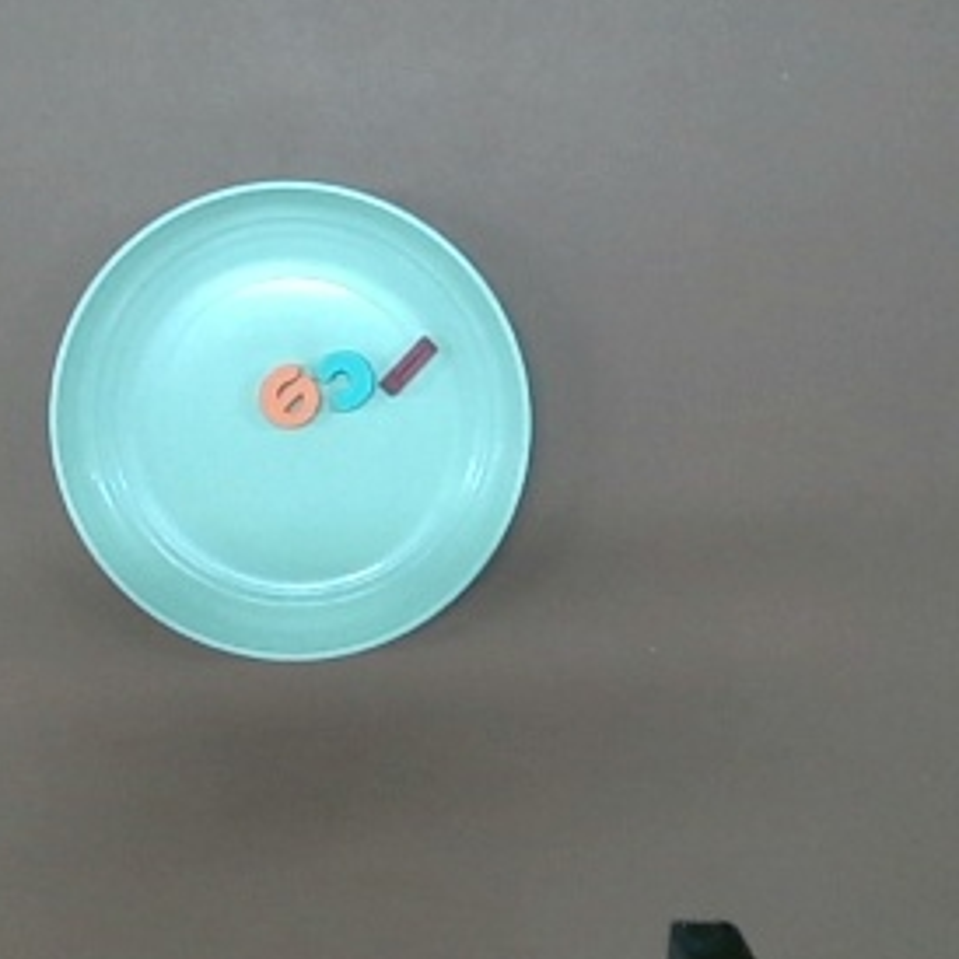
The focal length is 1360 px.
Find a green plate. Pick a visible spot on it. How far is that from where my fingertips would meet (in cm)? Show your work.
Where the fingertips would meet: at (272, 951), depth ≈ 16.4 cm
Green plate: at (302, 544), depth ≈ 57.9 cm
Forward = object depth - fingertip depth = 57.9 - 16.4 = 41.5 cm
Right of the fingertips ≈ -1.3 cm
Down from the fingertips ≈ -1.7 cm
Total distance = √(forward² + right² + down²) = √(41.5² + (-1.3)² + (-1.7)²) = 41.6 cm
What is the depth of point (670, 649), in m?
0.59
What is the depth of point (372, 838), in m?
0.60
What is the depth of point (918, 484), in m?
0.58
